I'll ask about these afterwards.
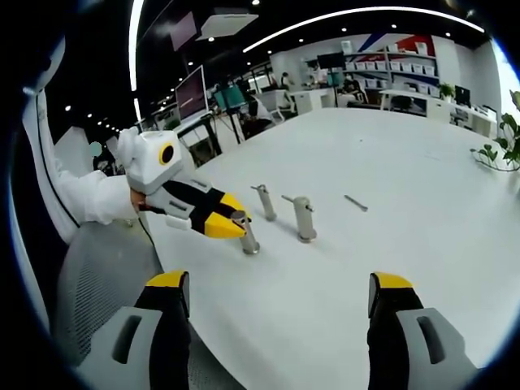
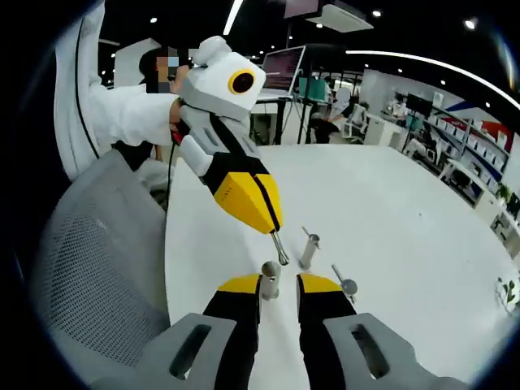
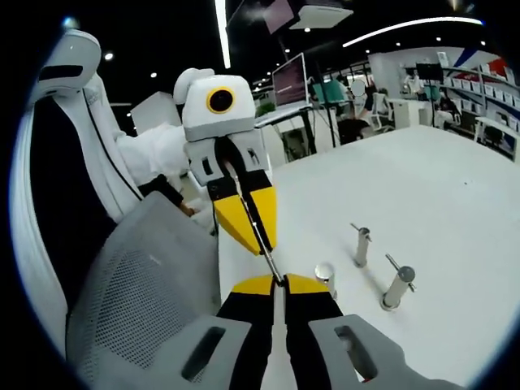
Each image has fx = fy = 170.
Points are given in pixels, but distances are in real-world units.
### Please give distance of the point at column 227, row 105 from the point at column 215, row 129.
0.028 m.

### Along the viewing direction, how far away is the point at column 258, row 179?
0.143 m.

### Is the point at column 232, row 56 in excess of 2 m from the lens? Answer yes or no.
Yes.

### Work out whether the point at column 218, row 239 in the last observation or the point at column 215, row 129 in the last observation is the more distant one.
The point at column 218, row 239 in the last observation.

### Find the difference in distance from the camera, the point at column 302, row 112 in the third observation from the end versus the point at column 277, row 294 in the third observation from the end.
3.083 m.

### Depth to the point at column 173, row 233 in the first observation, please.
0.324 m.

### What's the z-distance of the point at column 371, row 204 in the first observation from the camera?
0.247 m.

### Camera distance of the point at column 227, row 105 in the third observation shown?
0.141 m.

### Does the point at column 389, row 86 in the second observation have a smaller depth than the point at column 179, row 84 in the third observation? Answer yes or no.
No.

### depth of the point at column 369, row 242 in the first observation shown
0.195 m.

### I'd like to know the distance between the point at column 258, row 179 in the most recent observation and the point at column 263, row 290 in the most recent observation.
0.088 m.

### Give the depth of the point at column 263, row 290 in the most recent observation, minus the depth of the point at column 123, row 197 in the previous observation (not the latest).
-0.111 m.

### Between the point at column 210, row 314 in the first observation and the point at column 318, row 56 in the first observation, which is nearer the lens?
The point at column 210, row 314 in the first observation.

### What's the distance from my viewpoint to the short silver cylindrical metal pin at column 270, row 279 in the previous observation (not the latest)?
0.155 m.

